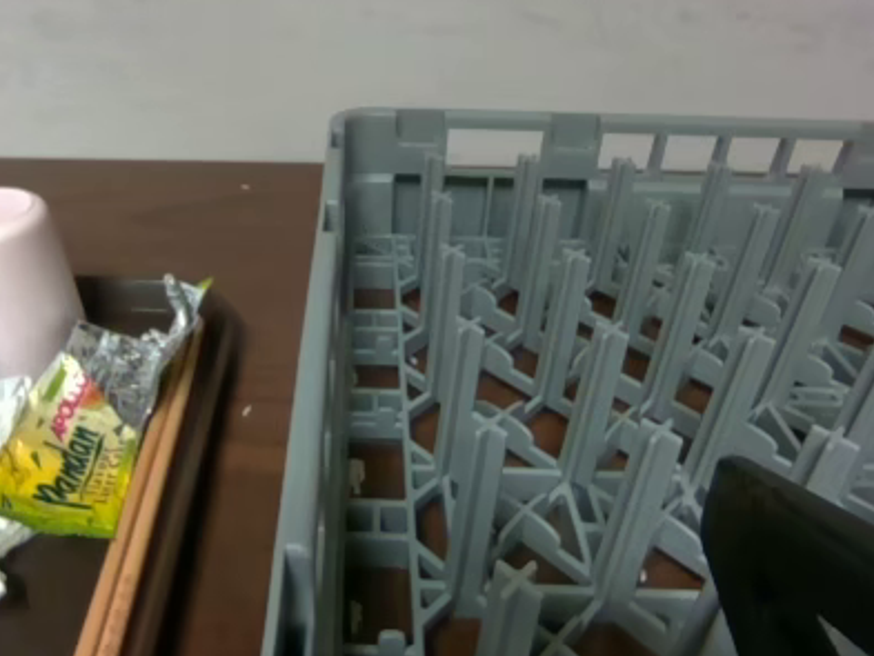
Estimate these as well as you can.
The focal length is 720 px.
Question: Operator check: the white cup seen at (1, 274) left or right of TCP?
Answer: left

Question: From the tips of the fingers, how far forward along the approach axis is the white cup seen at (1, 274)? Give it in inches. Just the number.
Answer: 8.9

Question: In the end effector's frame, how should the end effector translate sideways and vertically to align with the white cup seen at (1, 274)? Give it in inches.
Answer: 6.2 left / 2.9 down

